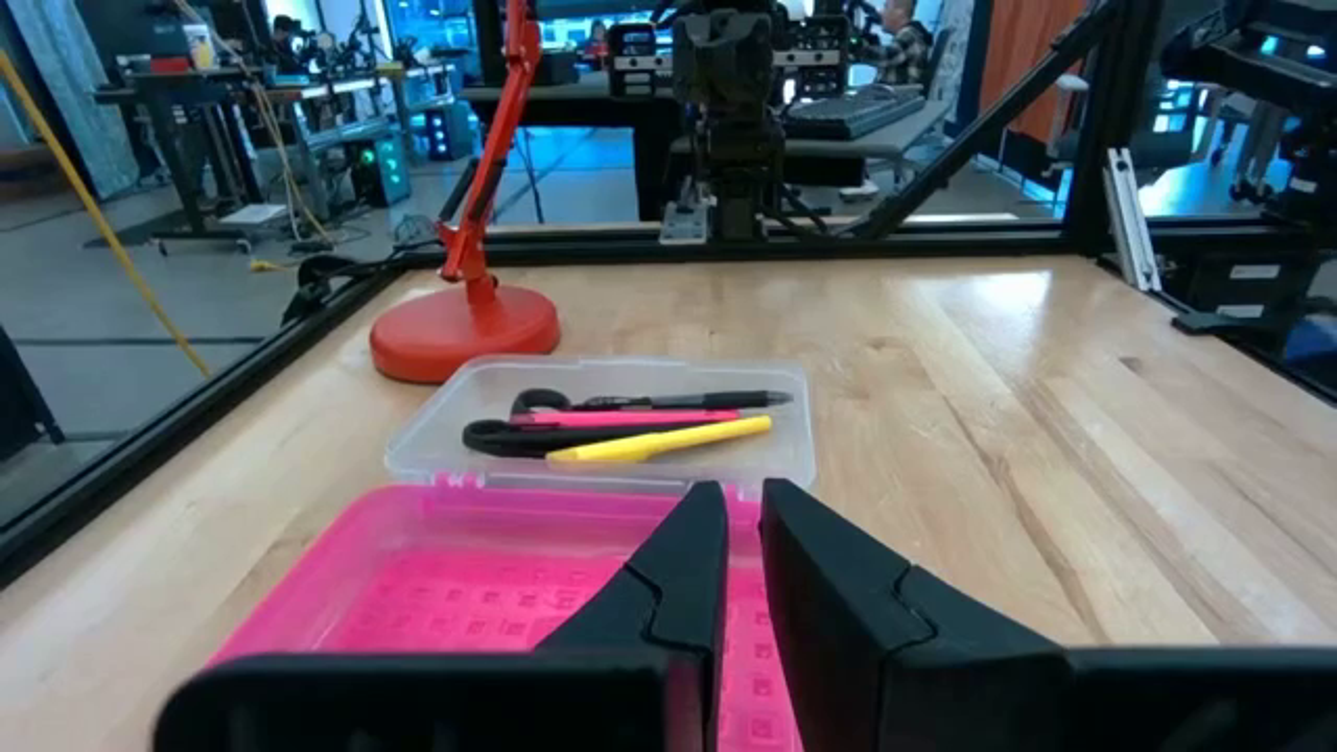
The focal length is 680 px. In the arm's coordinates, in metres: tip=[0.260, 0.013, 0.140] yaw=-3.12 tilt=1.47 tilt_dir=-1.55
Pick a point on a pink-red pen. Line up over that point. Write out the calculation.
Pink-red pen: pixel (627, 418)
Where the gripper would land: below the picture
Error right in the picture ≈ -0.044 m
Error up in the picture ≈ 0.271 m
Picture right, in the arm's axes = (cos(yaw), sin(yaw)) = (cos(-3.12), sin(-3.12)) = (-1.000, -0.022)
Picture up, in the arm's axes = (-sin(yaw), cos(yaw)) = (0.022, -1.000)
Move = error right × picture right + error up × picture up = -0.044 × (-1.000, -0.022) + 0.271 × (0.022, -1.000) = (0.050, -0.270) m
Target = tip + move = (0.260, 0.013) + (0.050, -0.270) = (0.310, -0.257) m
Distance to move = √(0.050² + (-0.270)²) = 0.275 m
Lined up to begin with (within 0.02 m)? 0.275 ≥ 0.02, so no
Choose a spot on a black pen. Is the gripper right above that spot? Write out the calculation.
Black pen: pixel (690, 402)
Where the gripper would land: below the picture
Error right in the picture ≈ -0.006 m
Error up in the picture ≈ 0.288 m
Picture right, in the arm's axes = (cos(yaw), sin(yaw)) = (cos(-3.12), sin(-3.12)) = (-1.000, -0.022)
Picture up, in the arm's axes = (-sin(yaw), cos(yaw)) = (0.022, -1.000)
Move = error right × picture right + error up × picture up = -0.006 × (-1.000, -0.022) + 0.288 × (0.022, -1.000) = (0.012, -0.288) m
Target = tip + move = (0.260, 0.013) + (0.012, -0.288) = (0.272, -0.275) m
Distance to move = √(0.012² + (-0.288)²) = 0.288 m
Lined up (within 0.02 m)? 0.288 ≥ 0.02, so no
